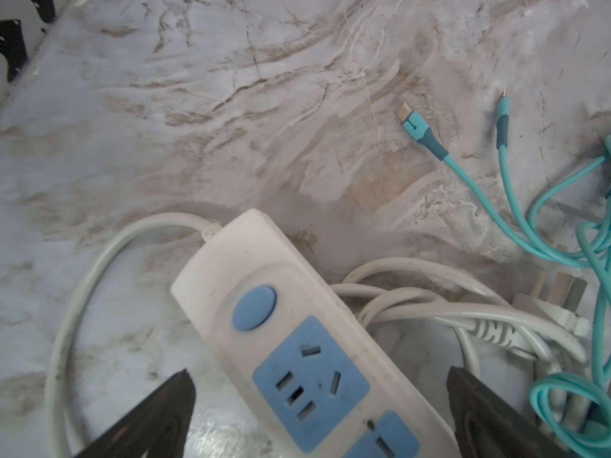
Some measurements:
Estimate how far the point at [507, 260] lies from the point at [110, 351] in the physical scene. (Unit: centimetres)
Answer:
22.7 centimetres.
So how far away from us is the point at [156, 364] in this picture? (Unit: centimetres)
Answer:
13.8 centimetres.
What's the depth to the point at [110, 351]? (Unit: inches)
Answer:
5.5 inches.
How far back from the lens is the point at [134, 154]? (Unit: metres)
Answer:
0.156 metres.
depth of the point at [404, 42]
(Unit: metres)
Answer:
0.167 metres.
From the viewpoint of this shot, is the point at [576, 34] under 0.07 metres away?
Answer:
No.
